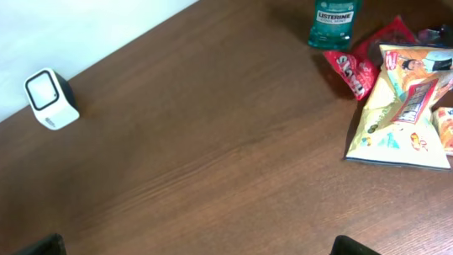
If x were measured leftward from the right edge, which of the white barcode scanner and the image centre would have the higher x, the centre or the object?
the object
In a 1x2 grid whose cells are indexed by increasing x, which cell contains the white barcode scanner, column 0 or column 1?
column 0
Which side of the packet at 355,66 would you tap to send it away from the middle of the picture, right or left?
left
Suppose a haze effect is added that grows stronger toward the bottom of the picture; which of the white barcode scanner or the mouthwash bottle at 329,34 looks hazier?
the white barcode scanner
